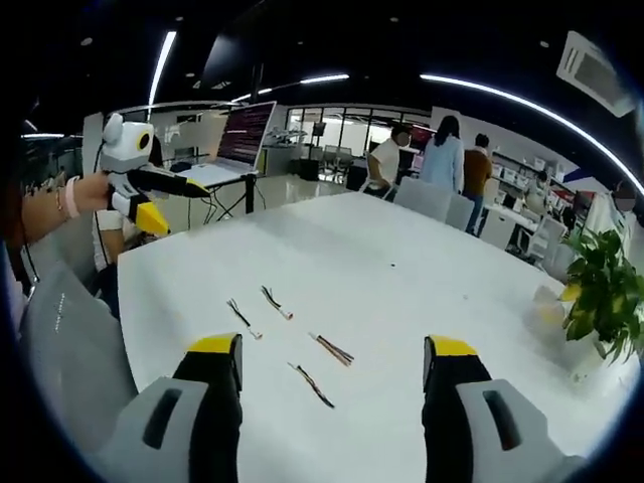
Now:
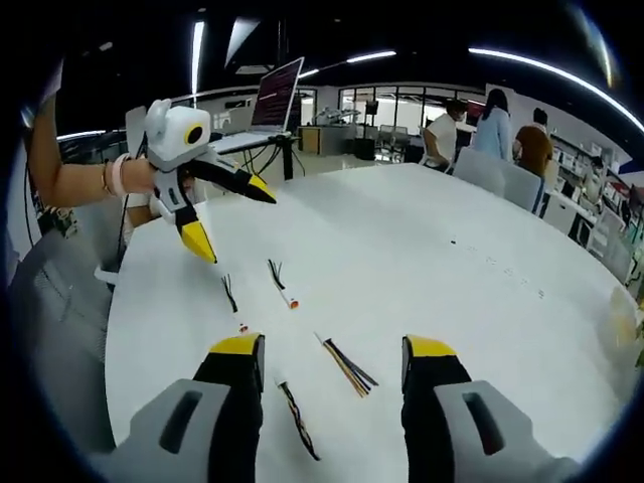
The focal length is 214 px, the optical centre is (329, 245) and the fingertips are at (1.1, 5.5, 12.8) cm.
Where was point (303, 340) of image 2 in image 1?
[301, 340]
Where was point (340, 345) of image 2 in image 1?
[326, 339]
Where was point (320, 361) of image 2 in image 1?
[316, 352]
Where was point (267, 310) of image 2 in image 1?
[271, 322]
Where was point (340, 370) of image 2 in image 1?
[331, 355]
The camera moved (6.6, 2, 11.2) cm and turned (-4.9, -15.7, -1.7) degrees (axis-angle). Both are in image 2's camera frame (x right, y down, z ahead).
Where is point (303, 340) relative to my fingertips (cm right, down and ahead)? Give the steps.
Match in image 1: (301, 340)
Lens distortion: small
With the camera's turn undone = (301, 340) rotated by (4.9, 15.7, 1.7) degrees = (358, 319)
Shift in x = 358 - 303 = 55 px
Pixels from centre = 358 - 329 = 29 px
Depth = (focal length · move right - pixels from centre · move ahead) / shift = (214 · 6.6 - 29 · 11.2) / 55 = (1412.4 - 324.8) / 55 = 1087.6 / 55 = 19.8 cm
Right of the camera ≈ -2.6 cm
Down from the camera ≈ 9.5 cm
Offset = (right, down, depth) - fingertips = (-2.6, 9.5, 19.8) - (1.1, 5.5, 12.8) = (-3.7, 4.0, 7.0) cm
Between the fingers? no
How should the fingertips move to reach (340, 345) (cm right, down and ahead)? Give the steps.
Match in image 1: (326, 339)
Lens distortion: small
With the camera's turn undone = (326, 339) rotated by (4.9, 15.7, 1.7) degrees = (382, 321)
Shift in x = 382 - 340 = 42 px
Pixels from centre = 382 - 329 = 53 px
Depth = (focal length · move right - pixels from centre · move ahead) / shift = (214 · 6.6 - 53 · 11.2) / 42 = (1412.4 - 593.6) / 42 = 818.8 / 42 = 19.5 cm
Right of the camera ≈ 1.0 cm
Down from the camera ≈ 10.0 cm
Offset = (right, down, depth) - fingertips = (1.0, 10.0, 19.5) - (1.1, 5.5, 12.8) = (-0.1, 4.5, 6.7) cm
Between the fingers? no
